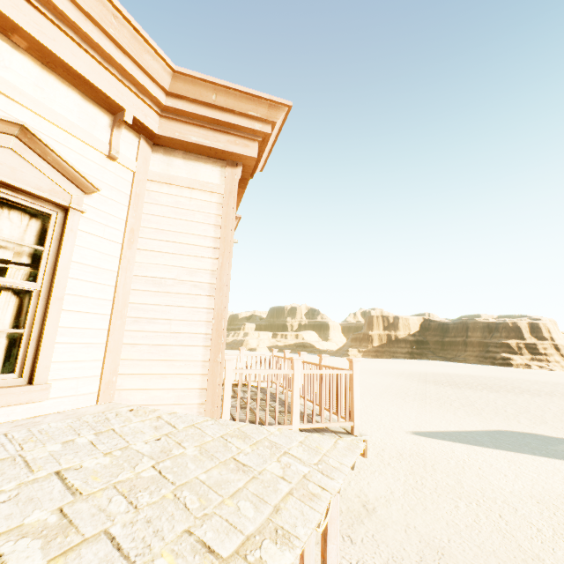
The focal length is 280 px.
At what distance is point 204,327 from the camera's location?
3.54 meters

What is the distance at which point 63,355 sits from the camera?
2709mm

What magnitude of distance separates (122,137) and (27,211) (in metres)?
1.37

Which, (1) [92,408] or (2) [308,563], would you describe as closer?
(1) [92,408]

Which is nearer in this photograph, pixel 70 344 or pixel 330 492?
pixel 330 492

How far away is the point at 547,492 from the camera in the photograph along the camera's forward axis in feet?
31.7

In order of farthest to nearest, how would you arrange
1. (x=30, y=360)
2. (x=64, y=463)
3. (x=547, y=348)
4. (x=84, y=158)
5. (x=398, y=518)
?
1. (x=547, y=348)
2. (x=398, y=518)
3. (x=84, y=158)
4. (x=30, y=360)
5. (x=64, y=463)

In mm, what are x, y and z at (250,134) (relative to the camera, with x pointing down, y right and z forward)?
(-2074, -440, 3963)

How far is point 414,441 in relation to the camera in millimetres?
14219

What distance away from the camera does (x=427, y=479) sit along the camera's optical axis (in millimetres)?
10211

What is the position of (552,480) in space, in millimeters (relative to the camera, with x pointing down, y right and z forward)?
(7416, 10112, 10523)

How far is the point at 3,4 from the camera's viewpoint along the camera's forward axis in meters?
2.29

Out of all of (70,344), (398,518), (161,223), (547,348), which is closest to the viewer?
(70,344)

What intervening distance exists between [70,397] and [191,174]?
2.94 meters

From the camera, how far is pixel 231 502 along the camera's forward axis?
2117 millimetres

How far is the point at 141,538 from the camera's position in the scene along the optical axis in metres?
1.65

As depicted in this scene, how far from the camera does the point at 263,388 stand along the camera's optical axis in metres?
7.70

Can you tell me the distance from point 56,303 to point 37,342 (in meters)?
0.37

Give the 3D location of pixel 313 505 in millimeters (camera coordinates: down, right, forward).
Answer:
(1847, 259, 2332)

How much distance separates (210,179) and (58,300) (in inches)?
91.3

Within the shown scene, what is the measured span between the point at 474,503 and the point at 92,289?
11978 mm

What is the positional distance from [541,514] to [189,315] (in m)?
11.9
